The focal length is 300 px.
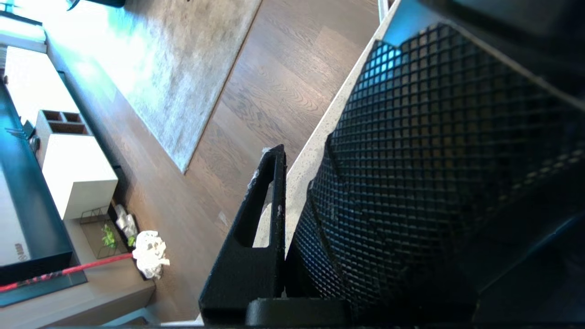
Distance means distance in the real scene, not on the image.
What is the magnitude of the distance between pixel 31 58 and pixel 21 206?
1.794 metres

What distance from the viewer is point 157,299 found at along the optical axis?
2404 millimetres

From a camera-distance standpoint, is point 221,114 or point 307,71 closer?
point 307,71

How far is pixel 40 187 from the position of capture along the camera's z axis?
2.610 meters

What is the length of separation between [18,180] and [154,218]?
1.366 metres

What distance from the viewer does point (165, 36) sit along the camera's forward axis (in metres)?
2.039

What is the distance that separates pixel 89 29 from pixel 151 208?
5.994 ft

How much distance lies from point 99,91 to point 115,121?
0.392 metres

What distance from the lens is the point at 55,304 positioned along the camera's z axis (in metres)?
1.957

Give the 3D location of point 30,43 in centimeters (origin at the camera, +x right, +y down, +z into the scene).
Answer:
(-306.5, -145.4, 341.1)

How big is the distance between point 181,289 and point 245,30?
1.876m

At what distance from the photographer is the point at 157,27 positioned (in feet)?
6.836

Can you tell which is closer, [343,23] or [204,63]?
[343,23]

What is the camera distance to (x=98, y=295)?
2121mm

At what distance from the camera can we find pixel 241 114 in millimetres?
1696

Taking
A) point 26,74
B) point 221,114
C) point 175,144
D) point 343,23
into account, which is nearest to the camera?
point 343,23

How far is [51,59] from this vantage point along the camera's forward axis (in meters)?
3.434

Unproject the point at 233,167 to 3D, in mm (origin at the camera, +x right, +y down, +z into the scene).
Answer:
(-352, -2, 1776)

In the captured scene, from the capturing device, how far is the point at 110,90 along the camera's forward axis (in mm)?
2615

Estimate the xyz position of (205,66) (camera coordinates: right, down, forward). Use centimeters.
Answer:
(-54.2, -63.2, 183.2)

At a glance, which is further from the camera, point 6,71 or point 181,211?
point 6,71

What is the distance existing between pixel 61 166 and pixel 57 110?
2.316ft

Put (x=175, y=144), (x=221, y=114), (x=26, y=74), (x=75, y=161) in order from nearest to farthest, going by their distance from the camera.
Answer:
(x=221, y=114) → (x=175, y=144) → (x=75, y=161) → (x=26, y=74)
